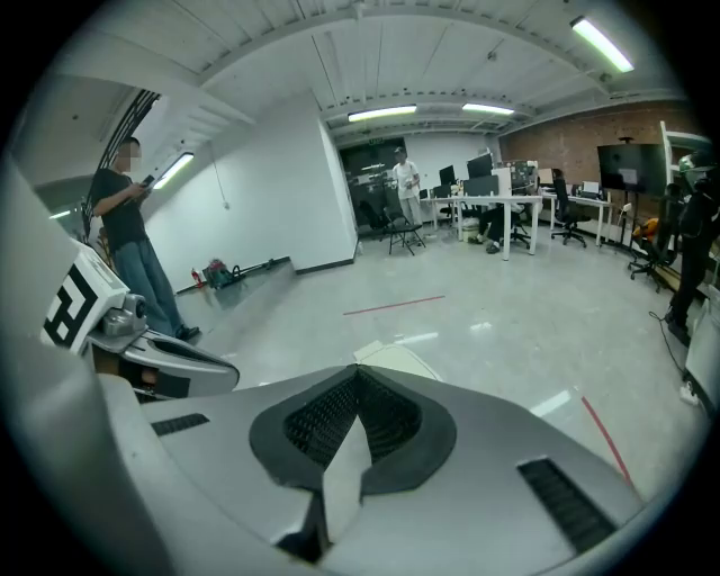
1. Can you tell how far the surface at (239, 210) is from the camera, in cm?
238.0 cm.
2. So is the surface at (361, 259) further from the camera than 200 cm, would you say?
Yes.
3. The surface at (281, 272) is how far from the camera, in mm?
2369 mm.
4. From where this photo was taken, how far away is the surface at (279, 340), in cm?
130.5 cm.
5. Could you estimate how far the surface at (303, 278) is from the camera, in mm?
2625 mm.
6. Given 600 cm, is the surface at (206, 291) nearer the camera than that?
Yes.
